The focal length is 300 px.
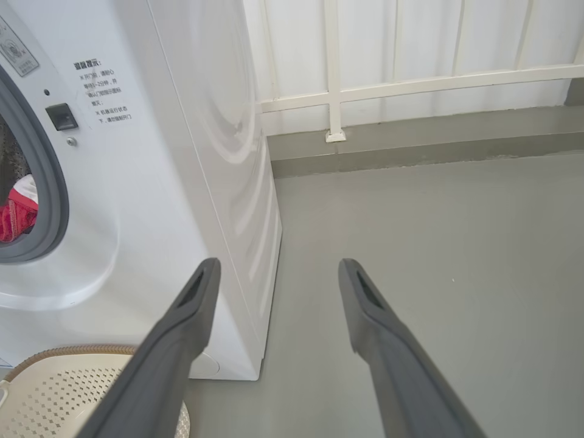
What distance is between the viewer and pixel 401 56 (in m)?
1.097

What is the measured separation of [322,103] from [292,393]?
38.68 inches

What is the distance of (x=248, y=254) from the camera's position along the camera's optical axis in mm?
478

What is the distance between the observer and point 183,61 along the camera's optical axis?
0.295 m

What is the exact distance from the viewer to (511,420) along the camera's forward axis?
1.389ft

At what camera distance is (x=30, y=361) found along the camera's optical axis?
0.420 metres

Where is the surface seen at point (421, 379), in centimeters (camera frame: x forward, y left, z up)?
(6.5, -2.8, -3.5)

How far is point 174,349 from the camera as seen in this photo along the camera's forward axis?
0.068 meters

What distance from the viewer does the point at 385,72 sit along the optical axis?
1131mm

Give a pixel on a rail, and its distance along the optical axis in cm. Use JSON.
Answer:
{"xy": [428, 79], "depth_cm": 111.2}

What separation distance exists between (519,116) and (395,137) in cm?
46.1

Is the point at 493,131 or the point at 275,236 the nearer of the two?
the point at 275,236

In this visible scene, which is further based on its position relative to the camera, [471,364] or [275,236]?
[275,236]

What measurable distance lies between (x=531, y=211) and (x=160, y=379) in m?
0.998

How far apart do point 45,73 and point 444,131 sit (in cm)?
118.1

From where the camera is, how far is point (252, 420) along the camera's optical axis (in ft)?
1.496

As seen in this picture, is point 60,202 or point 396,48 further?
point 396,48

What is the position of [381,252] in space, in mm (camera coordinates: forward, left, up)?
(754, -218, -85)
